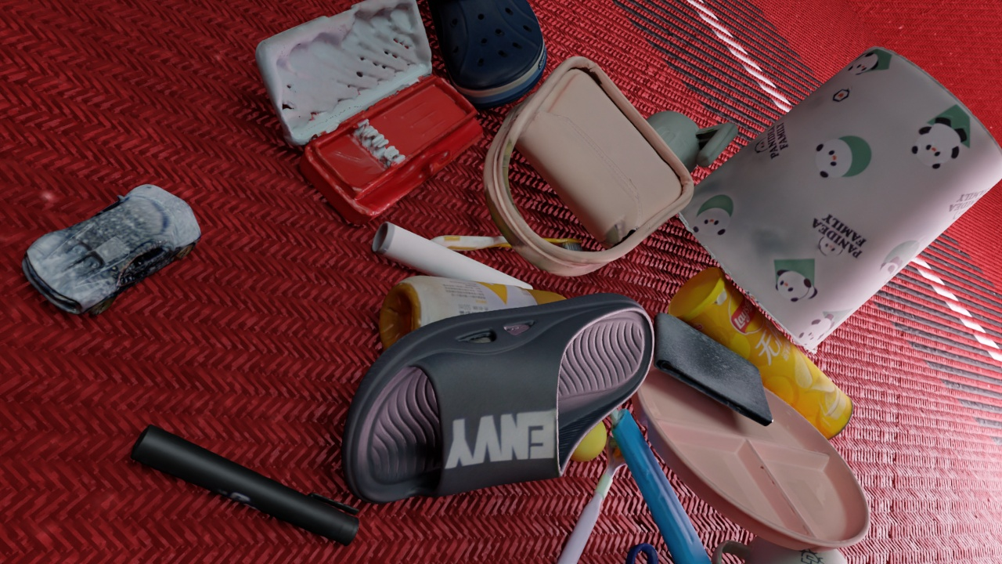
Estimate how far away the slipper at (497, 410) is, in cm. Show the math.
Edge pixels: (346, 420), (647, 372)
Real size across the view ≈ 20.3 cm
Apparent size = √((647 - 346)² + (420 - 372)²) = 305 px
Focal length ≈ 720 px
Distance = focal length · real size / apparent size = 720 · 20.3 / 305 = 47.9 cm
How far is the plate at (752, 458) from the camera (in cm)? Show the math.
Edge pixels: (645, 377), (861, 539)
Real size across the view ≈ 23.7 cm
Apparent size = √((861 - 645)² + (539 - 377)²) = 270 px
Distance = focal length · real size / apparent size = 720 · 23.7 / 270 = 63.2 cm
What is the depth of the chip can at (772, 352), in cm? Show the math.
Edge pixels: (685, 283), (851, 416)
Real size across the view ≈ 22.5 cm
Apparent size = √((851 - 685)² + (416 - 283)²) = 213 px
Distance = focal length · real size / apparent size = 720 · 22.5 / 213 = 76.1 cm
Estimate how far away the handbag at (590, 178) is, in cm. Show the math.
Edge pixels: (513, 107), (634, 248)
Real size across the view ≈ 17.8 cm
Apparent size = √((634 - 513)² + (248 - 107)²) = 186 px
Distance = focal length · real size / apparent size = 720 · 17.8 / 186 = 68.9 cm
